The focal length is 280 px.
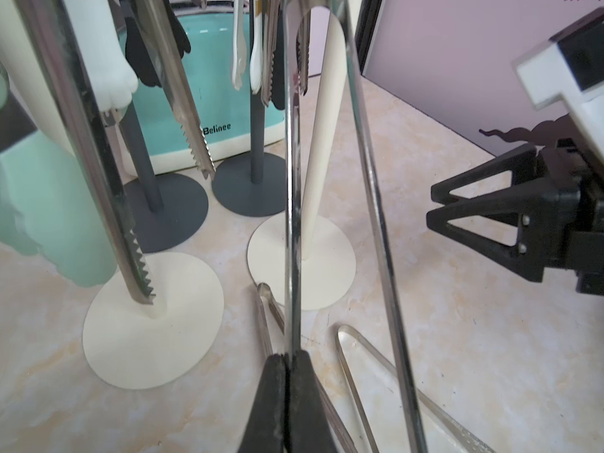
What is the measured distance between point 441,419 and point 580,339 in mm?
214

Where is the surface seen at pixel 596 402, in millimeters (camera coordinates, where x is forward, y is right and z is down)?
(319, 298, 168)

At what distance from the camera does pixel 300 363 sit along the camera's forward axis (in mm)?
86

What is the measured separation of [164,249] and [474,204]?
1.067 feet

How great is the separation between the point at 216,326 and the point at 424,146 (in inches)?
19.46

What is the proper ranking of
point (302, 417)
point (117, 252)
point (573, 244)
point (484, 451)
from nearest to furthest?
1. point (302, 417)
2. point (117, 252)
3. point (573, 244)
4. point (484, 451)

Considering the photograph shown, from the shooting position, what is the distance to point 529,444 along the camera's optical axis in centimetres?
28.6

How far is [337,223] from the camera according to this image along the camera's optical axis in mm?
415

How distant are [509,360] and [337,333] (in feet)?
0.623

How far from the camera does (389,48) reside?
2.414ft

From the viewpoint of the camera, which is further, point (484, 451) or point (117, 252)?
point (484, 451)

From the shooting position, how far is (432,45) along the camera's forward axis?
66.0 cm

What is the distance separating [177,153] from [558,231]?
41.8 centimetres

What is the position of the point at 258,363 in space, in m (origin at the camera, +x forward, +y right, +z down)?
(0.285, -0.044, 0.126)

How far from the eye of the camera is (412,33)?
2.233 ft

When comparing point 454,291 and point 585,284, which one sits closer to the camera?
point 585,284

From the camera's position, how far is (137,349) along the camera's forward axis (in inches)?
10.66

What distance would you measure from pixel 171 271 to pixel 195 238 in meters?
0.052

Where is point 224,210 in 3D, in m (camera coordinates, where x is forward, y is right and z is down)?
(0.396, -0.112, -0.023)

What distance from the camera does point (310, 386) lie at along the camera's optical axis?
0.078 m

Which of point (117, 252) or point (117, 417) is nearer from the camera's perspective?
point (117, 252)

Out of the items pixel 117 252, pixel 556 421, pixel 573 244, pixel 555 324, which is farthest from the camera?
pixel 555 324

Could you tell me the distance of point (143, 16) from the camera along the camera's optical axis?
0.381ft
